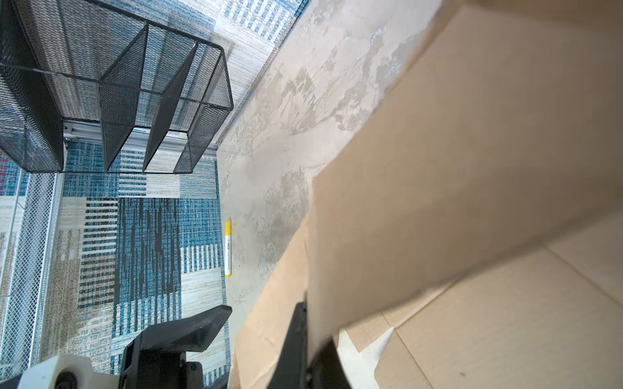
Tell which is farther away: pixel column 330, row 316 or pixel column 179, row 203. -> pixel column 179, row 203
Estimate the camera's range to pixel column 537, row 359. Measure in mm. Number only. -> 132
Note to self: check how much farther pixel column 73, row 150 is from the camera than pixel column 567, row 343. Measure in mm. Number only. -> 444
